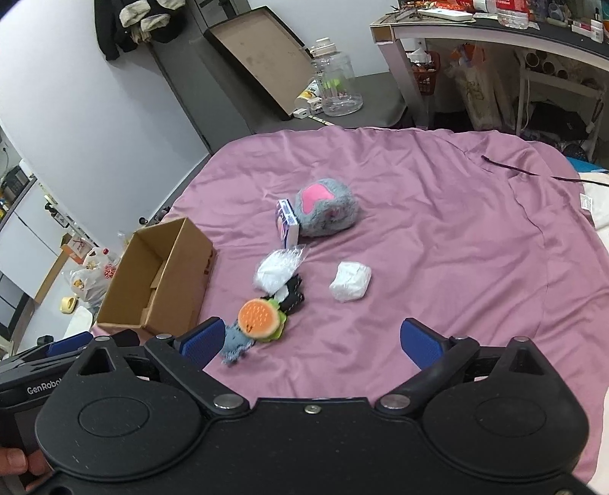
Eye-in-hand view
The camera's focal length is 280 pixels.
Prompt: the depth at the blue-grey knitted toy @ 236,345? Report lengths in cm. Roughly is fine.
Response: about 34 cm

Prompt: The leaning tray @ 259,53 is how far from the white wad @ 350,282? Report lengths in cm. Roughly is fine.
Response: about 86 cm

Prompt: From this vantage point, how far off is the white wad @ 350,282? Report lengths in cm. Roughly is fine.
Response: about 32 cm

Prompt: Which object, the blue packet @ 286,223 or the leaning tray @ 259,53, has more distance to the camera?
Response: the leaning tray

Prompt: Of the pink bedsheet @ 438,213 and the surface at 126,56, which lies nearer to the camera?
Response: the pink bedsheet @ 438,213

